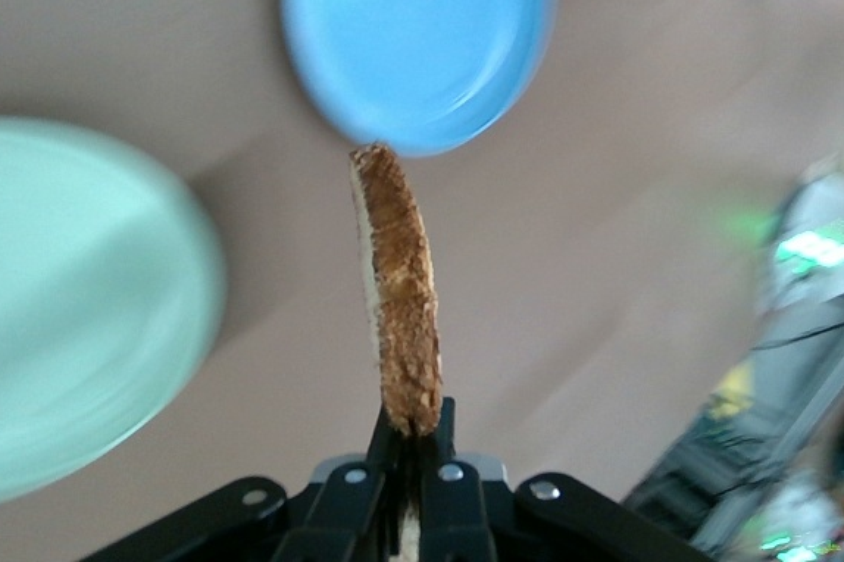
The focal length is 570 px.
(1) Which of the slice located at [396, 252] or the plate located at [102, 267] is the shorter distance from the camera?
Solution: slice
